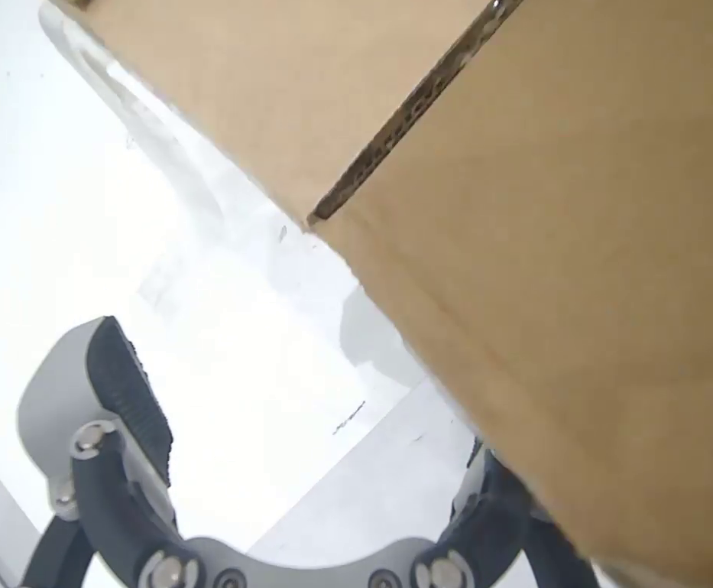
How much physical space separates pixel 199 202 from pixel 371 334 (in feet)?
0.575

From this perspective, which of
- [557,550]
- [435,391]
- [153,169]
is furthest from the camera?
[153,169]

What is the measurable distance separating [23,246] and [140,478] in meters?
0.402

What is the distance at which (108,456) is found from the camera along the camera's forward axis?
0.068m

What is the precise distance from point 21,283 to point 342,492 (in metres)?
0.380

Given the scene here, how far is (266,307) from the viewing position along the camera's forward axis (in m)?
0.281

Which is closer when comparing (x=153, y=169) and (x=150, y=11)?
(x=150, y=11)

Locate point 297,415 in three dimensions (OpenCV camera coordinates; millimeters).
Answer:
(-45, 94, 274)

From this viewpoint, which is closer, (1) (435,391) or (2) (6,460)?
(1) (435,391)

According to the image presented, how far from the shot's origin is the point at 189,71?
0.376ft

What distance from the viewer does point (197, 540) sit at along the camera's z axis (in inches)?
2.31

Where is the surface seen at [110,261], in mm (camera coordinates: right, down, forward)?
(-223, -32, 310)

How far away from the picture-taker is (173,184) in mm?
297

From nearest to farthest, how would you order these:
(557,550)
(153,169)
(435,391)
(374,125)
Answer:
(557,550) → (374,125) → (435,391) → (153,169)

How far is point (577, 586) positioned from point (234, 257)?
273mm

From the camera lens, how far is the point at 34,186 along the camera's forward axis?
1.080 ft

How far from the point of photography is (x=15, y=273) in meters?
0.334

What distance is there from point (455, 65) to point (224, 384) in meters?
0.263

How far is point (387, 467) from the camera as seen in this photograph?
26.2 centimetres

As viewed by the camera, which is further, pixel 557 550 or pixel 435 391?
pixel 435 391

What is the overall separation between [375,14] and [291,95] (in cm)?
3.0

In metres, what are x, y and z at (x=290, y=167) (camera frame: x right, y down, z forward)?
(-0.019, -0.037, 0.109)

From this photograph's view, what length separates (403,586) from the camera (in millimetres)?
56
